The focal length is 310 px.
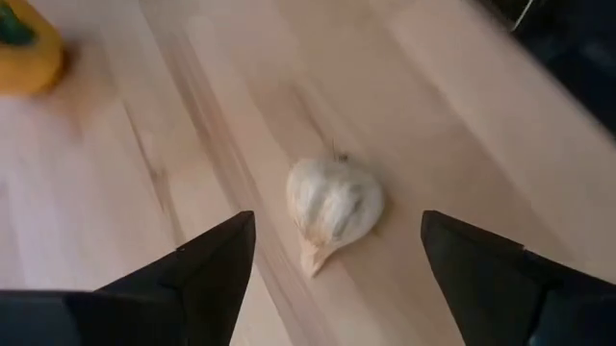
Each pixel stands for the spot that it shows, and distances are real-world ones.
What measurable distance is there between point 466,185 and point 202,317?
0.462 ft

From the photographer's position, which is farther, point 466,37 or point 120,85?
point 120,85

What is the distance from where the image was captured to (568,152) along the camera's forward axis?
148 millimetres

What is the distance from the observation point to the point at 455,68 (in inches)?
6.78

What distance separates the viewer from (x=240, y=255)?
90mm

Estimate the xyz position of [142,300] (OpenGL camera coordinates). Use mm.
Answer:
(-26, -19, -48)

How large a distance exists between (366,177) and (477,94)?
0.074 m

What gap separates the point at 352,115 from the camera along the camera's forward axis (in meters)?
0.186

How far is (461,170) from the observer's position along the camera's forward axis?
16.2 cm

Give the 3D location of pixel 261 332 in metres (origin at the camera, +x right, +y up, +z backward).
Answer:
(-0.028, -0.089, -0.178)

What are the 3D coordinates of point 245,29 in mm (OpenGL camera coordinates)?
(-46, 106, -223)

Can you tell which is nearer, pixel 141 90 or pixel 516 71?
pixel 516 71

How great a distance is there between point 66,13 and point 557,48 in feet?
1.293

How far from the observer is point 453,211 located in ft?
0.522

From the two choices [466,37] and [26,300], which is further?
[466,37]

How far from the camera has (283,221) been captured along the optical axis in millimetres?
186

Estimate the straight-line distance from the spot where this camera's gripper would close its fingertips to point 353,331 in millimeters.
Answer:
83

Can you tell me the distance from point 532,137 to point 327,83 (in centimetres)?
11.5

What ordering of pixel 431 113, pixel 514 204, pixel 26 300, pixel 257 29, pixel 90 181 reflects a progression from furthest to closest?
pixel 90 181
pixel 257 29
pixel 431 113
pixel 514 204
pixel 26 300

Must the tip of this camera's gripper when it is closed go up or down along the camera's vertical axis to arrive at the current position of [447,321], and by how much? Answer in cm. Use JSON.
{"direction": "down", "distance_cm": 5.2}

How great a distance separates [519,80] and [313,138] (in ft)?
0.376

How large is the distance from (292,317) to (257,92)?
0.142 meters

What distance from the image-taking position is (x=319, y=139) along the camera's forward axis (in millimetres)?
189

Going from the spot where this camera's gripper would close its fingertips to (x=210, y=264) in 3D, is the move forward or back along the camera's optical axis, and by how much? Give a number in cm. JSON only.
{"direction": "back", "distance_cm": 3.9}

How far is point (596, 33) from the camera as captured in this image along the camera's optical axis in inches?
5.80

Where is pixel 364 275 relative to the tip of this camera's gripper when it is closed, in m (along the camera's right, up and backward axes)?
(0.019, -0.034, -0.057)

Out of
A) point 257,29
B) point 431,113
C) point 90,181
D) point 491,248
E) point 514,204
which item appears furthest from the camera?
point 90,181
